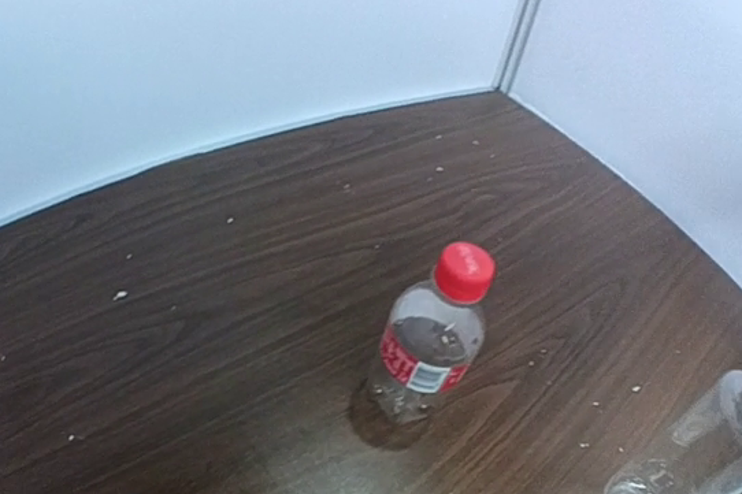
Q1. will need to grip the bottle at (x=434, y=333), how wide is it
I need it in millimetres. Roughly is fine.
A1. 58 mm

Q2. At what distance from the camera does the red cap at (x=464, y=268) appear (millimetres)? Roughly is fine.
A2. 235 mm

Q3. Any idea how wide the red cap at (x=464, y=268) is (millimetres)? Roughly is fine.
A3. 31 mm

